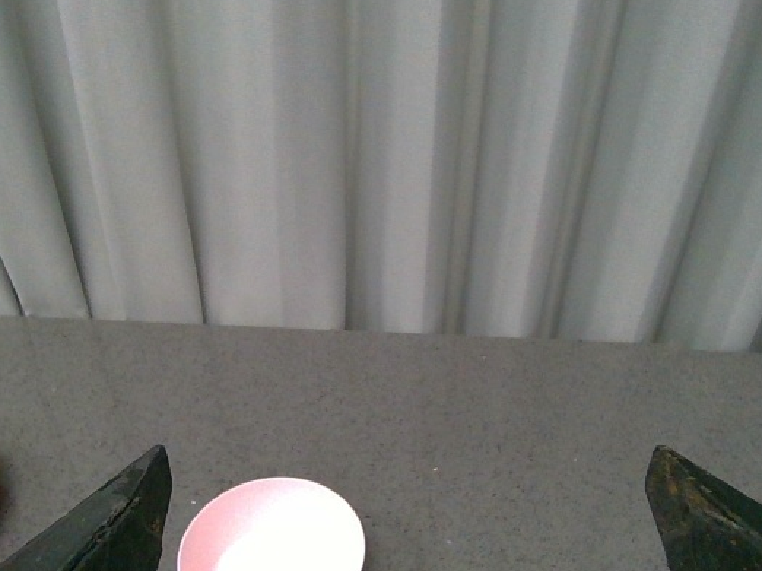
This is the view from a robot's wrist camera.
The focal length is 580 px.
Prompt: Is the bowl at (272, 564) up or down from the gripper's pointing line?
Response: down

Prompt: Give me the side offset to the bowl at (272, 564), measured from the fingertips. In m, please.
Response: left 0.07 metres

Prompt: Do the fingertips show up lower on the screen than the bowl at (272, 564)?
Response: no

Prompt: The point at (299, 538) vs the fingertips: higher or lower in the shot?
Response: lower

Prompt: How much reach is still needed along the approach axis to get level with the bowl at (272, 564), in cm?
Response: 21 centimetres

